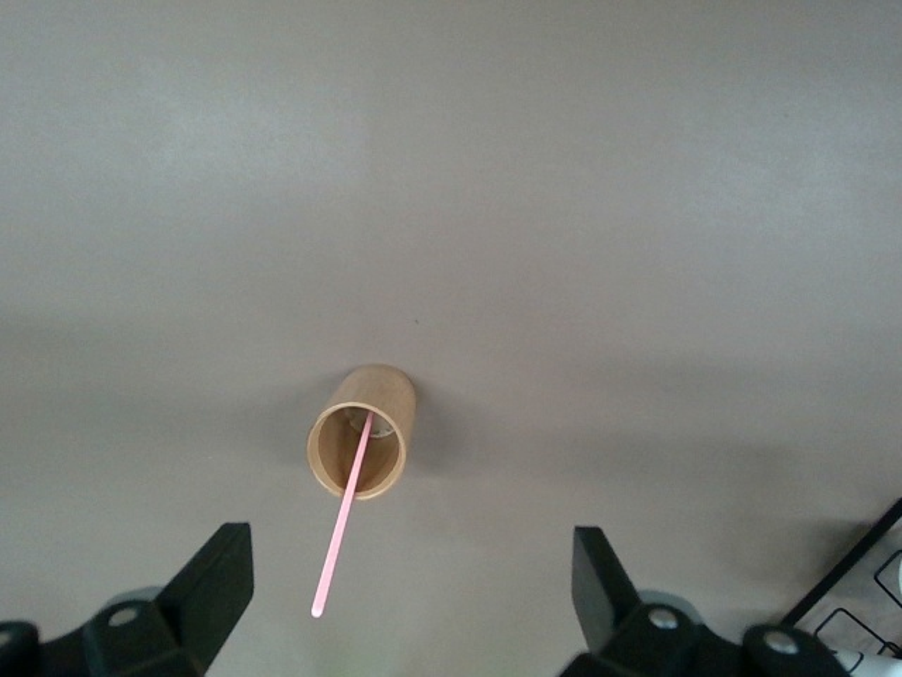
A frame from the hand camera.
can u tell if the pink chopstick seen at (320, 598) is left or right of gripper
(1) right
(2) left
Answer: 2
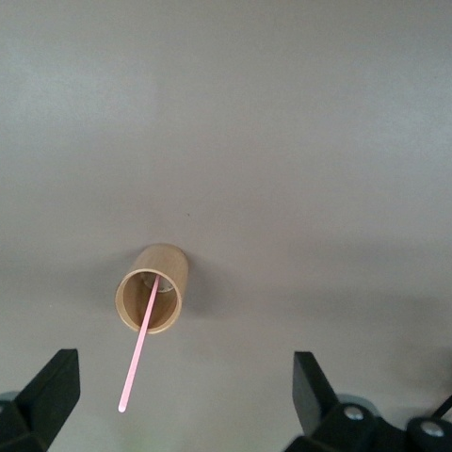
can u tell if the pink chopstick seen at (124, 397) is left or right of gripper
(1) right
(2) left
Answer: 2
